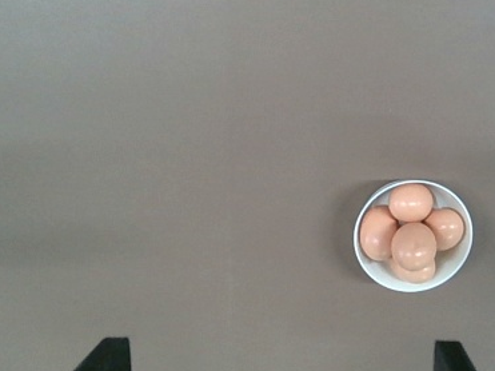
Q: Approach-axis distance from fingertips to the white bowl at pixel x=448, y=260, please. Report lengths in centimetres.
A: 35.4 cm
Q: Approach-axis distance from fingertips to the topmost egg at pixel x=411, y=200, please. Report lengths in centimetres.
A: 33.8 cm
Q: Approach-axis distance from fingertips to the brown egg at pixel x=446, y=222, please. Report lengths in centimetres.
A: 34.1 cm
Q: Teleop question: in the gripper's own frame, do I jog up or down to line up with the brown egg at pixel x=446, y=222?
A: down
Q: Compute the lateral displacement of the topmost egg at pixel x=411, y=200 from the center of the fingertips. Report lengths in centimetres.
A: right 10.2 cm
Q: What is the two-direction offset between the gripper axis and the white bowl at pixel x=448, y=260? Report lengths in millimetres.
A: right 145 mm, down 81 mm
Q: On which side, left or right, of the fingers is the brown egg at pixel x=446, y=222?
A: right
